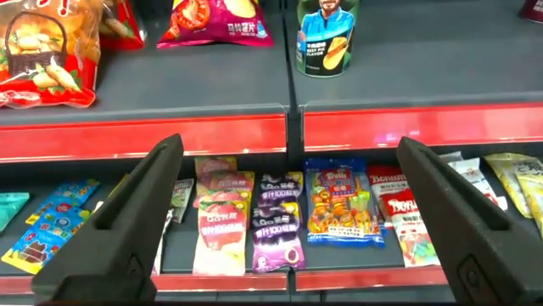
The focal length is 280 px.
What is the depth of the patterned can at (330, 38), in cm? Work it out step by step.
Real size ≈ 6.0 cm
Endpoints: (297, 37), (352, 39)
Apparent size = √((352 - 297)² + (39 - 37)²) = 55 px
Depth = focal length × real size / apparent size = 280 × 6.0 / 55 = 30.5 cm
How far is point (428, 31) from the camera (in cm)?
39.4
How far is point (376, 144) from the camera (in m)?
0.282
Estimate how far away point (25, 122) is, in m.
0.297
